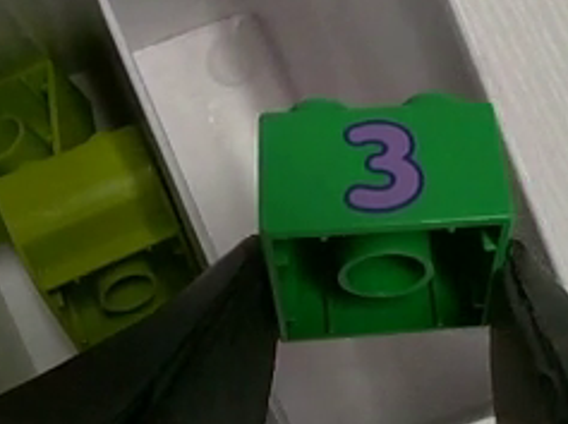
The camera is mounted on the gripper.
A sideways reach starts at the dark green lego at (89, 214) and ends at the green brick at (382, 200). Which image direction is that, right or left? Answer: right
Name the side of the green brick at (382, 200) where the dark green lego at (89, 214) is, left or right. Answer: left
